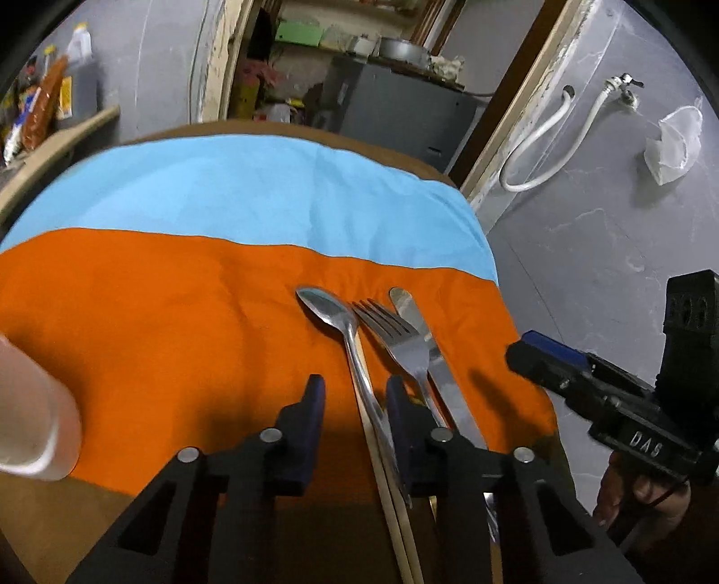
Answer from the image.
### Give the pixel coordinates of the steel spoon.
(334,314)

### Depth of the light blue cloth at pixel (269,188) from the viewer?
Estimated at 19.3 centimeters.

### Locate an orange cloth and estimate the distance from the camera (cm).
(157,314), 11.8 centimeters

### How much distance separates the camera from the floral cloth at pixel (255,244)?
I don't see any floral cloth in this image.

